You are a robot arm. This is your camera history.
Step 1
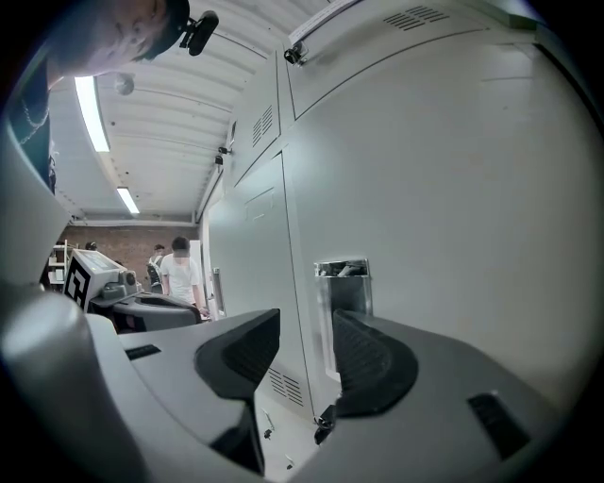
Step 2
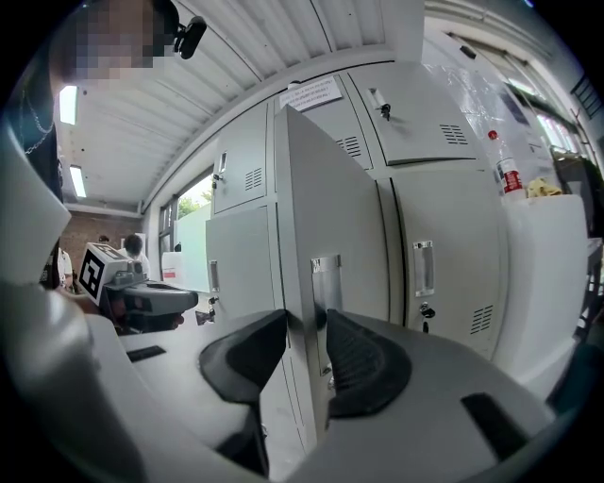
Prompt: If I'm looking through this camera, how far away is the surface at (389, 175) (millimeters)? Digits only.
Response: 271

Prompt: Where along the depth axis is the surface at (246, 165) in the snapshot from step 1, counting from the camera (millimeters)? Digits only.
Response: 252

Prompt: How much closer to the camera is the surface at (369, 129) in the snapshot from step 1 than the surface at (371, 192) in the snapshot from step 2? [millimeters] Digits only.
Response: 125

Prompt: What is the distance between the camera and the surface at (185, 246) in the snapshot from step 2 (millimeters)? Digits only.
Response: 2085

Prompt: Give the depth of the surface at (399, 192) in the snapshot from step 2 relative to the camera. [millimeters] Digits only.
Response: 257

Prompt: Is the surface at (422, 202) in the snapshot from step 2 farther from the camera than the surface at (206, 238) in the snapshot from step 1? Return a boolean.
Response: false

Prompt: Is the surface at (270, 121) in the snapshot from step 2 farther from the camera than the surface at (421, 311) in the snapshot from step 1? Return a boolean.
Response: true

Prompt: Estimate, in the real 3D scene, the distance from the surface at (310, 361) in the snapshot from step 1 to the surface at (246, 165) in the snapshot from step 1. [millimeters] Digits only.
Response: 332

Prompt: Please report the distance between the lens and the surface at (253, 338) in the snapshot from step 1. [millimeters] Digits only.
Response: 66

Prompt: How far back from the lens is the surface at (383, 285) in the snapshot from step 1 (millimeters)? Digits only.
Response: 84

